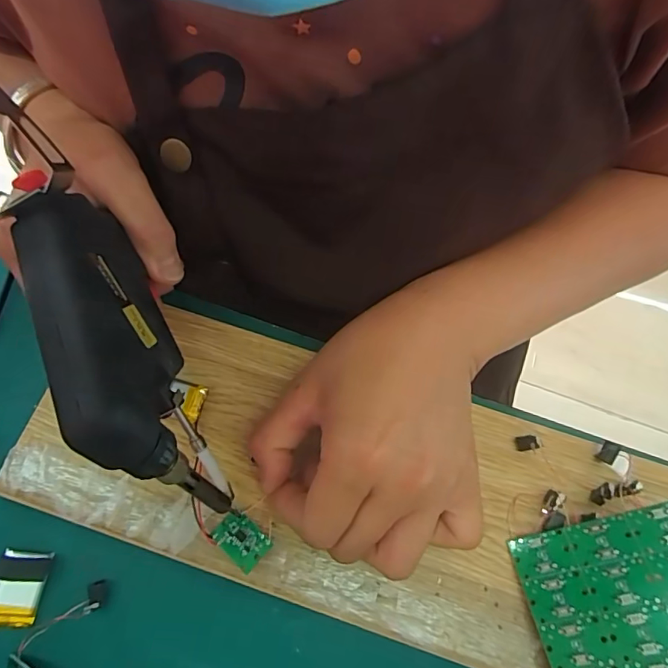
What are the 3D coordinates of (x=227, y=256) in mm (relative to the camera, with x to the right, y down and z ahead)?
(-64, -46, 288)

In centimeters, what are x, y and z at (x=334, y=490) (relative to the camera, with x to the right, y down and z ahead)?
(0.0, 6.1, 18.4)

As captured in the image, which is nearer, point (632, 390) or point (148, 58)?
point (148, 58)

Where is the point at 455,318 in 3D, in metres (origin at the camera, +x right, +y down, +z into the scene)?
(0.057, -0.007, 0.230)

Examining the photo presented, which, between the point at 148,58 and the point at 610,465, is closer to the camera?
the point at 148,58

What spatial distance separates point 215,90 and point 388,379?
16.0 cm

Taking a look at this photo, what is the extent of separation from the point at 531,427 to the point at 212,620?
185 millimetres

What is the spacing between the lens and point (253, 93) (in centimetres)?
23.6

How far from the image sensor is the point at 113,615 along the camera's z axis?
0.709ft

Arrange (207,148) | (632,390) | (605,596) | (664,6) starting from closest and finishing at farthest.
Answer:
(664,6), (605,596), (207,148), (632,390)

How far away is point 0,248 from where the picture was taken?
8.79 inches

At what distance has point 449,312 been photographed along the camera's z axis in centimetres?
22.9

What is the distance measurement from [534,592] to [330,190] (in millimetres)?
212

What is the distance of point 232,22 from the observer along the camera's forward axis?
213 mm

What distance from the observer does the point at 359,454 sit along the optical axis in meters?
0.183

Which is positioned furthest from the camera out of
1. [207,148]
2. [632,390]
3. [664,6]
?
[632,390]

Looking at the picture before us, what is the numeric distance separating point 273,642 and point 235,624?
2.0cm

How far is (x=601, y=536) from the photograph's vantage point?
218 mm

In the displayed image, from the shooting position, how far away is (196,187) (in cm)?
25.8

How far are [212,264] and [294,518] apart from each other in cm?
15.8

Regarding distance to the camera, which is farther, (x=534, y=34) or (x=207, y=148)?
(x=207, y=148)

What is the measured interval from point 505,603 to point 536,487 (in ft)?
0.186

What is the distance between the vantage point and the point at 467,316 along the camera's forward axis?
0.235 metres
